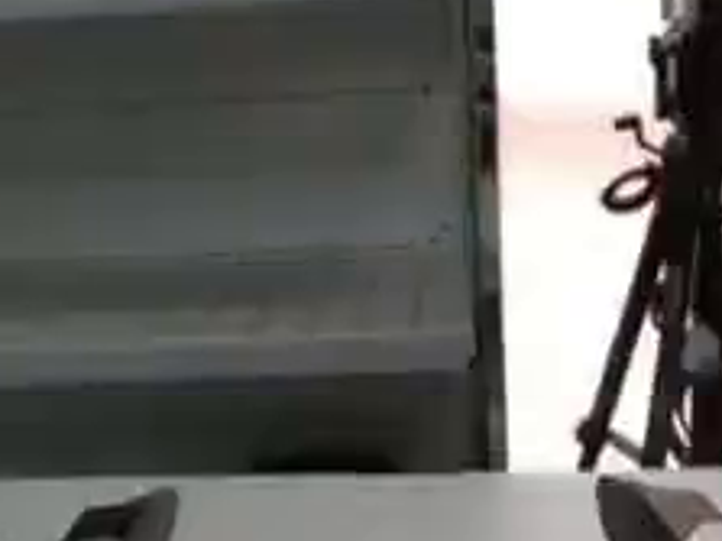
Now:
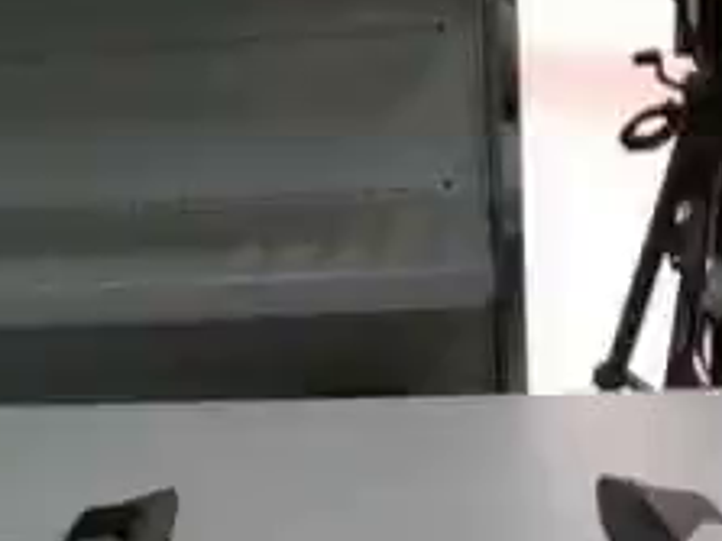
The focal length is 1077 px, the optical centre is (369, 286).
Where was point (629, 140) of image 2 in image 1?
[610, 202]
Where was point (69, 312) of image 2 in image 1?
[55, 370]
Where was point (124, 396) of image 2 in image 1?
[109, 452]
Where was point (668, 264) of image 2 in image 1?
[649, 323]
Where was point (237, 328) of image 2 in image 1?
[223, 385]
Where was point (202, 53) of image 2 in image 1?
[191, 113]
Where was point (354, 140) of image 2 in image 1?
[340, 200]
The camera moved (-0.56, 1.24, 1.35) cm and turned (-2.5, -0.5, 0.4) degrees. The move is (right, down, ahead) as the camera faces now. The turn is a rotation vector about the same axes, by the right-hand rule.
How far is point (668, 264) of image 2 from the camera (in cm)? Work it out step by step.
Match in image 1: (649, 323)
Lens distortion: small
With the camera's turn undone = (649, 323) rotated by (2.5, 0.5, -0.4) degrees = (659, 274)
Shift in y = 274 - 264 = 10 px
Pixels from centre = 274 - 286 = -12 px
Depth = (focal length * move down - pixels from centre * move ahead) / shift = (1077 * 1.24 - (-12) * 1.35) / 10 = (1335.48 - (-16.2)) / 10 = 1351.68 / 10 = 135.2 cm
